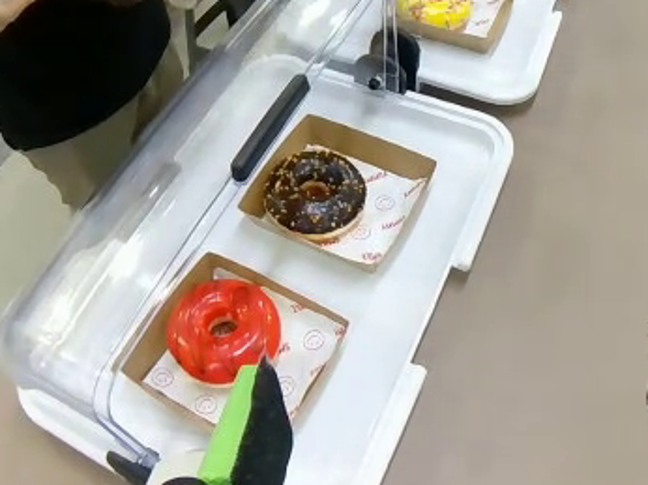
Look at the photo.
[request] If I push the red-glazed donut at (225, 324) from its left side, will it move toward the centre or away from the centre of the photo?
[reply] Toward the centre
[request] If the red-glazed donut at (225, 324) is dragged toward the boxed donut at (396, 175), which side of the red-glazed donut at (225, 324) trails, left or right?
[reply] Left
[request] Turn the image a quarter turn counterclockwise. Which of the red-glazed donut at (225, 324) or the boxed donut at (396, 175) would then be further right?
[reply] The red-glazed donut
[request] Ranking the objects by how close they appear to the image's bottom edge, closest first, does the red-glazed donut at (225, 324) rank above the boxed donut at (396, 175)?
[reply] Yes
